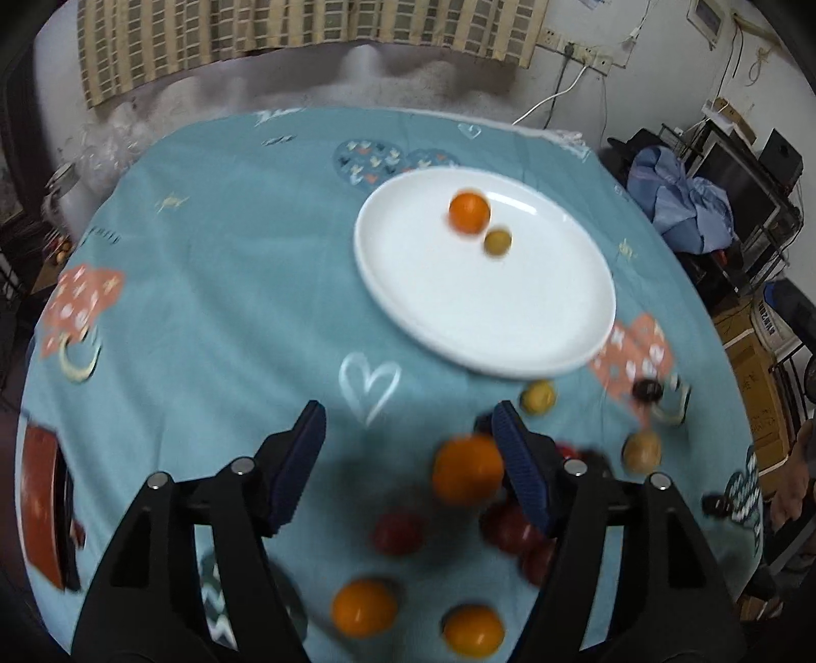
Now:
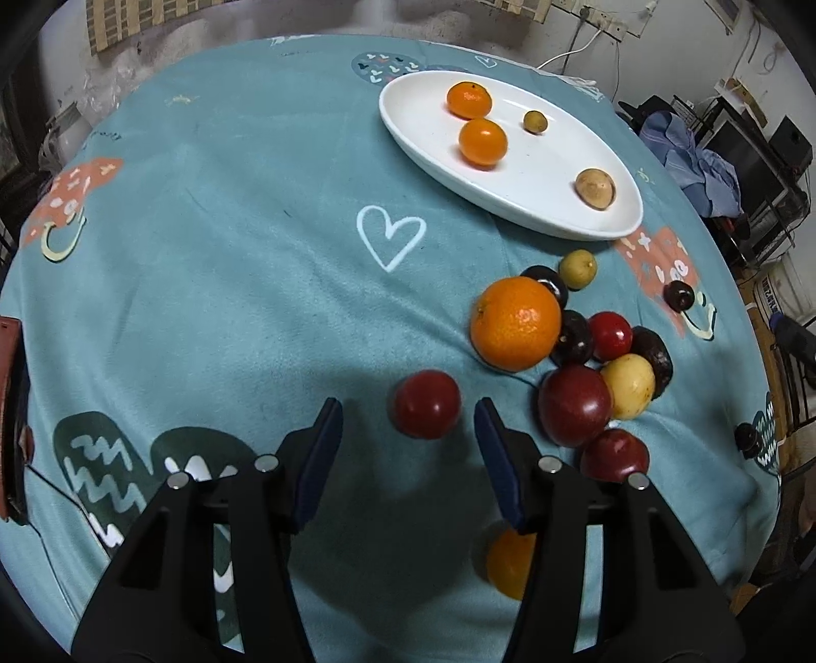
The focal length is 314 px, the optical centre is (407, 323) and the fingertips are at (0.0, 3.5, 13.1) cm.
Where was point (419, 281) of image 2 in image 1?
[392, 433]
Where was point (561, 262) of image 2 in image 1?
[523, 394]
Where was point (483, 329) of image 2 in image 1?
[440, 482]
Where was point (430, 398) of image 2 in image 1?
[396, 537]
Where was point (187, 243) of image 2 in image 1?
[198, 391]
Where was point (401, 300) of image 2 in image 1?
[377, 453]
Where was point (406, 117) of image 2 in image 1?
[380, 248]
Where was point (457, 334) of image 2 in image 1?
[422, 478]
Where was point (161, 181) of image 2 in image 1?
[163, 312]
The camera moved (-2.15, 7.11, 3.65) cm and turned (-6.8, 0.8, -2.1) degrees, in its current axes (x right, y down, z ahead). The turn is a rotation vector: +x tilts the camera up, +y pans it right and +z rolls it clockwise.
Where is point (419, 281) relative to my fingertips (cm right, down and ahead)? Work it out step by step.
Match in image 1: (392, 433)
Lens distortion: small
Without the rotation = (392, 433) rotated by (6.8, -0.8, 2.1) degrees = (385, 392)
Disparity in y = 392 - 281 = 111 px
Pixels from centre = 392 - 323 = 69 px
Depth = (focal length * move down - pixels from centre * move ahead) / disparity = (314 * 7.11 - 69 * 3.65) / 111 = (2232.54 - 251.85) / 111 = 1980.69 / 111 = 17.8 cm
Right of the camera = (x - centre x) * depth / focal length = (419 - 407) * 17.8 / 314 = 0.7 cm
Down from the camera = (y - centre y) * depth / focal length = (281 - 323) * 17.8 / 314 = -2.4 cm
Offset = (right, down, depth) - fingertips = (0.7, -2.4, 17.8) - (0.0, 3.5, 13.1) = (0.7, -5.9, 4.7) cm
Between the fingers? no
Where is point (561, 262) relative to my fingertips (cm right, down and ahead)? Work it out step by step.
Match in image 1: (523, 394)
Lens distortion: too large to triangulate
Depth by eye ≈ 19.1 cm
Right of the camera ≈ 10.4 cm
Down from the camera ≈ -4.1 cm
Offset = (right, down, depth) - fingertips = (10.4, -4.1, 19.1) - (0.0, 3.5, 13.1) = (10.4, -7.6, 6.0) cm
Between the fingers? no
